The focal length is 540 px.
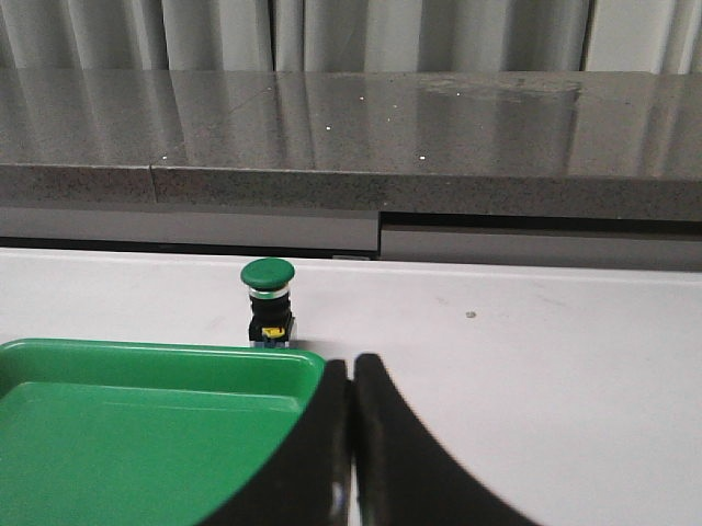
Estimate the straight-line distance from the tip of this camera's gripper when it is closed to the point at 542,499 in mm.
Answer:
241

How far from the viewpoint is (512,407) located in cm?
36.9

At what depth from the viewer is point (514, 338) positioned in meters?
0.439

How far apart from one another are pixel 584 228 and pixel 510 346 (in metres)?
0.177

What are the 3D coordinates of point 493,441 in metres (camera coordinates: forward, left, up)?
(0.343, -0.092, -0.120)

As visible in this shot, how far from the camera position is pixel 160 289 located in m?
0.513

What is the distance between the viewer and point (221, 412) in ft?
1.202

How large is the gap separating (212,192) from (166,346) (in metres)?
0.192

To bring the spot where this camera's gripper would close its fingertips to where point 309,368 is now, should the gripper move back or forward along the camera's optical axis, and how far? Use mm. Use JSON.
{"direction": "forward", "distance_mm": 256}

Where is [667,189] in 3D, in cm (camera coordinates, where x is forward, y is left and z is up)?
(48.5, -28.4, 5.5)

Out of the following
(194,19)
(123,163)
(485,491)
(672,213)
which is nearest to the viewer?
(485,491)

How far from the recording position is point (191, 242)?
0.579 m

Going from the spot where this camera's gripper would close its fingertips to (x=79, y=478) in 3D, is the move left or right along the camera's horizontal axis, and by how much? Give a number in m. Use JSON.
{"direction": "left", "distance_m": 0.159}

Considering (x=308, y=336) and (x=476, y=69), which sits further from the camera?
(x=476, y=69)

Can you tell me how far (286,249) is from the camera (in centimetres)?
57.5

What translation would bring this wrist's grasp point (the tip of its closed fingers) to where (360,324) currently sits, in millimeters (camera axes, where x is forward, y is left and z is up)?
(341, -8, -31)

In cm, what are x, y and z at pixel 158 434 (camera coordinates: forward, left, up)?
(34.9, 12.1, -11.8)

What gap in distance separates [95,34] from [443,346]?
3.004ft

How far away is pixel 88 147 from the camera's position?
1.940ft

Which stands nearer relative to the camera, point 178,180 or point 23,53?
point 178,180

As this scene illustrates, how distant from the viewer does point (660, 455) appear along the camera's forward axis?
13.05 inches

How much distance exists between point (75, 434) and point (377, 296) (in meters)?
0.262

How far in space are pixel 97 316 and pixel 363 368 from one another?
0.431m

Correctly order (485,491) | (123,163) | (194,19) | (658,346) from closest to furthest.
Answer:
(485,491), (658,346), (123,163), (194,19)

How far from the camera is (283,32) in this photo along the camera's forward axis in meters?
0.987

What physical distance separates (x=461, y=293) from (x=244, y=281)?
0.216 meters
